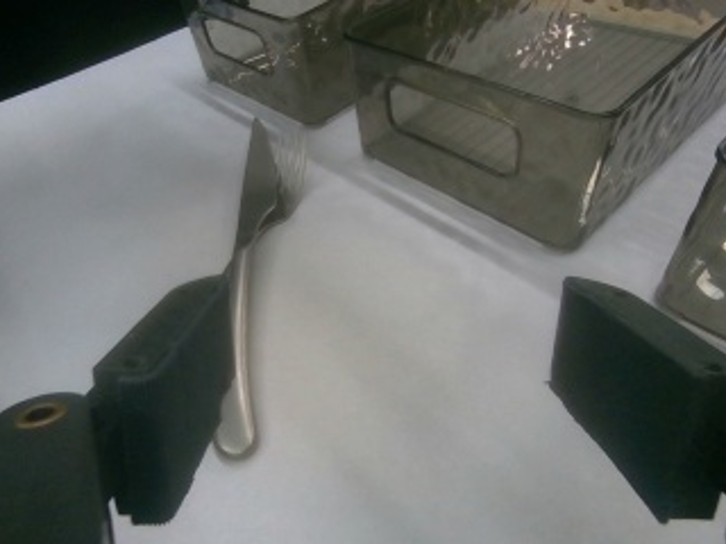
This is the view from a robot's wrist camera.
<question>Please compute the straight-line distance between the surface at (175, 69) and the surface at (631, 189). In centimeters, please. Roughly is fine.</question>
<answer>Around 39 cm.</answer>
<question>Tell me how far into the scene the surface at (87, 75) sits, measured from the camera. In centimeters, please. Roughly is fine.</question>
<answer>46 cm.</answer>
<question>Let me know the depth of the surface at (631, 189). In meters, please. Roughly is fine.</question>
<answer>I'd say 0.26 m.</answer>
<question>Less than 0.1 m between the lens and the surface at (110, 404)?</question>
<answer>Yes.</answer>
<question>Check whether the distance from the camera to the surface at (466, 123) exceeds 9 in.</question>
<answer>Yes.</answer>
